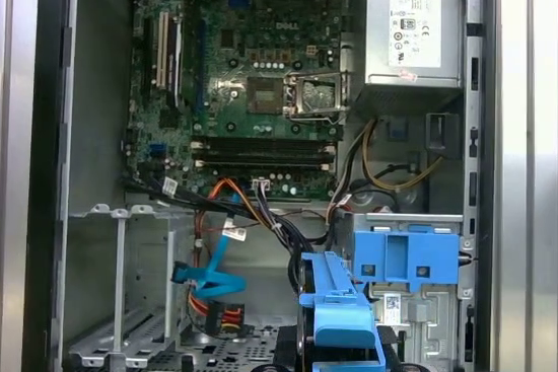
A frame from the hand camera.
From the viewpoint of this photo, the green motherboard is 18.4 inches away.
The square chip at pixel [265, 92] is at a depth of 18.3 inches.
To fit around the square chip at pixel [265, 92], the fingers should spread 1.6 inches.
